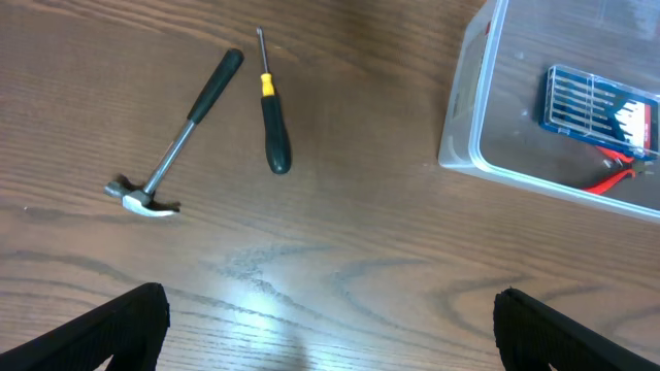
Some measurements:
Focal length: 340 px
Which side of the shiny metal shaft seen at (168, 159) do I put my fingers on to slide it closer to the gripper, left or right, in the camera view?
=> left
To bring the shiny metal shaft and the gripper together by moving only the shiny metal shaft, which way should it go in the camera view: left or right?
=> right
